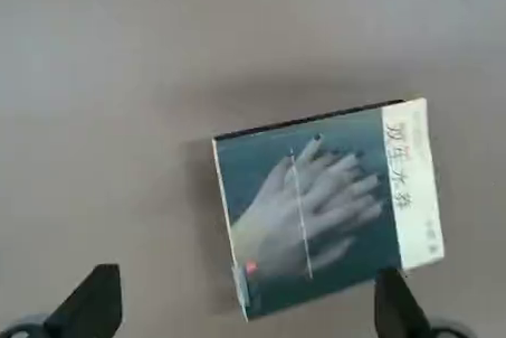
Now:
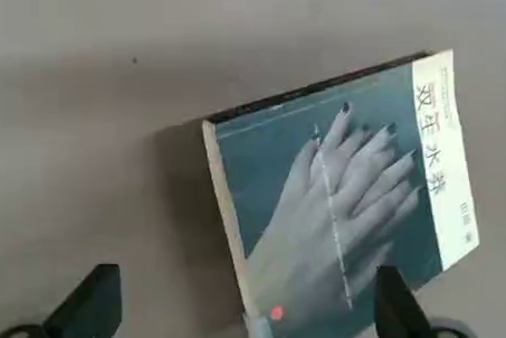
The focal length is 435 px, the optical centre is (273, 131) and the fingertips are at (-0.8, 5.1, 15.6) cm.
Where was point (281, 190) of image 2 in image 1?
[260, 188]
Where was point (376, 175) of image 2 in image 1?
[342, 187]
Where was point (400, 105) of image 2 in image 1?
[370, 138]
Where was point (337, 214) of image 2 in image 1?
[305, 210]
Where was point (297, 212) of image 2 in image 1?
[272, 203]
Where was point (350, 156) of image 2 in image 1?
[319, 171]
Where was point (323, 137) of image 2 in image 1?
[297, 155]
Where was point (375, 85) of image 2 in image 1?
[348, 122]
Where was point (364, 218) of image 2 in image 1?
[328, 217]
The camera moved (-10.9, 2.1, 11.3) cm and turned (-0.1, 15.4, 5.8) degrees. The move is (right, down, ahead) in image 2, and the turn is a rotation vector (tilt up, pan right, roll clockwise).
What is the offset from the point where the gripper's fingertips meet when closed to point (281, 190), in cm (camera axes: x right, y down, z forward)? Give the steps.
In image 1: (260, 188)
Lens distortion: small
With the camera's turn undone = (260, 188) rotated by (0.1, -15.4, -5.8) degrees = (146, 197)
Disparity in x = 146 - 281 = -135 px
Pixels from centre = 146 - 273 = -127 px
Depth = (focal length * move right - pixels from centre * move ahead) / disparity = (435 * (-10.9) - (-127) * 11.3) / (-135) = (-4741.5 - (-1435.1)) / (-135) = -3306.4 / (-135) = 24.5 cm
Right of the camera = (x - centre x) * depth / focal length = (281 - 273) * 24.5 / 435 = 0.5 cm
Down from the camera = (y - centre y) * depth / focal length = (190 - 131) * 24.5 / 435 = 3.3 cm
Offset = (right, down, depth) - fingertips = (0.5, 3.3, 24.5) - (-0.8, 5.1, 15.6) = (1.3, -1.8, 8.9) cm
If I closed now, would that point be between the fingertips? no
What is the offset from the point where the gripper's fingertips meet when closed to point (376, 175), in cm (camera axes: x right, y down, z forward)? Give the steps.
In image 1: (342, 187)
Lens distortion: small
With the camera's turn undone = (342, 187) rotated by (0.1, -15.4, -5.8) degrees = (230, 185)
Disparity in x = 230 - 376 = -146 px
Pixels from centre = 230 - 273 = -43 px
Depth = (focal length * move right - pixels from centre * move ahead) / disparity = (435 * (-10.9) - (-43) * 11.3) / (-146) = (-4741.5 - (-485.9)) / (-146) = -4255.6 / (-146) = 29.1 cm
Right of the camera = (x - centre x) * depth / focal length = (376 - 273) * 29.1 / 435 = 6.9 cm
Down from the camera = (y - centre y) * depth / focal length = (175 - 131) * 29.1 / 435 = 2.9 cm
Offset = (right, down, depth) - fingertips = (6.9, 2.9, 29.1) - (-0.8, 5.1, 15.6) = (7.7, -2.2, 13.5) cm
If I closed now, would that point be between the fingertips? no
